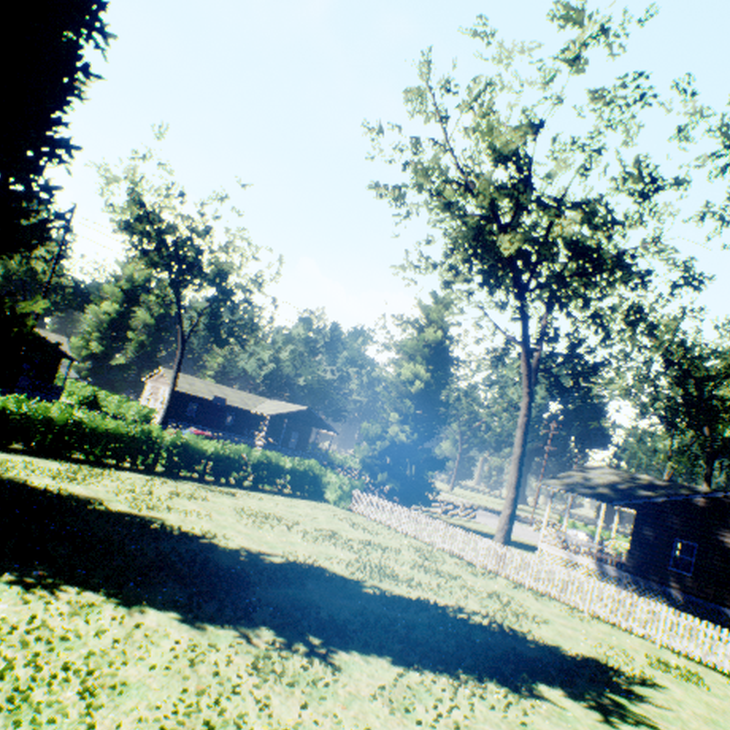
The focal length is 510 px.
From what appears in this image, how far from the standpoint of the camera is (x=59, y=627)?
7.88 m

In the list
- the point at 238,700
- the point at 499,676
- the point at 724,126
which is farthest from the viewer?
the point at 724,126

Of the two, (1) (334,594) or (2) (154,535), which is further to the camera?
(2) (154,535)

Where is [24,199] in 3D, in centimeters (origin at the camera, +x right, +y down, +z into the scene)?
(-922, -444, 1414)

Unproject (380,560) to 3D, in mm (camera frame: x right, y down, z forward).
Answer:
(548, 7152, 18029)

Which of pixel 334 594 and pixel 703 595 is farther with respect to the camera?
pixel 703 595

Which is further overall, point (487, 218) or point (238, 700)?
point (487, 218)

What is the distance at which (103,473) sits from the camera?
2116cm

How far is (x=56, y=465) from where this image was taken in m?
20.4

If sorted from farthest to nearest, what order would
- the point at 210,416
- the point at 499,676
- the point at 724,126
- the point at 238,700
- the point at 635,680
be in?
the point at 210,416 → the point at 724,126 → the point at 635,680 → the point at 499,676 → the point at 238,700

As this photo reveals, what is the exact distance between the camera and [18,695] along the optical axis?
600cm

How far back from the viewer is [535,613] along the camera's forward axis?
16.4 metres

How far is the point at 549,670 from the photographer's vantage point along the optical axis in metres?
11.5

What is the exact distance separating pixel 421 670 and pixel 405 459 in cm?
2735

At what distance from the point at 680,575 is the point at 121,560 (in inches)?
1004

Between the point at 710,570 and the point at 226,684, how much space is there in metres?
25.2

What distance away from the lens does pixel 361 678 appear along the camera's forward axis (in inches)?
346

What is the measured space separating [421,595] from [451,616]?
150 cm

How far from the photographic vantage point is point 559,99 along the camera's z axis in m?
18.6

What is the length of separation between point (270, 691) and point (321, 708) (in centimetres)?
82

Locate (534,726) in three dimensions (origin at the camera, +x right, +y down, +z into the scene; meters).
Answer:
(3.00, 6.44, 8.65)

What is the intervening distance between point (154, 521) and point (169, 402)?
30.6 metres

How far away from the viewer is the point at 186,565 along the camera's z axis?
1232cm
